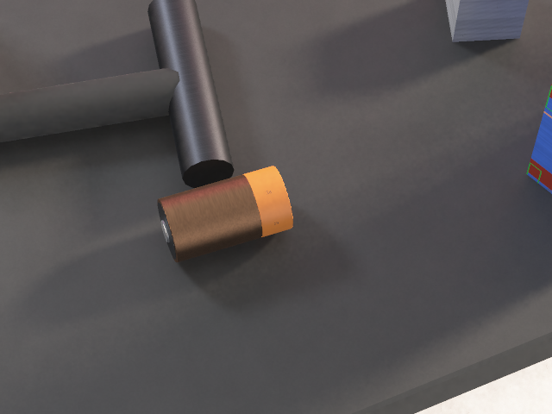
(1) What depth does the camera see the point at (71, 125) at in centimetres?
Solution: 80.7
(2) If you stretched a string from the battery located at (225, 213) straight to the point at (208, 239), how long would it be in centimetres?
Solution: 1.5
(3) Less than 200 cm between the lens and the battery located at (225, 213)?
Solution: Yes.
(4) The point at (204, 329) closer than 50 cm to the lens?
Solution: No.
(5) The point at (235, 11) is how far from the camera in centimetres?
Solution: 86.5
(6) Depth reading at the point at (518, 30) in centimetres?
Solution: 85.2
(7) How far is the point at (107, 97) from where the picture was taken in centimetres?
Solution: 80.4
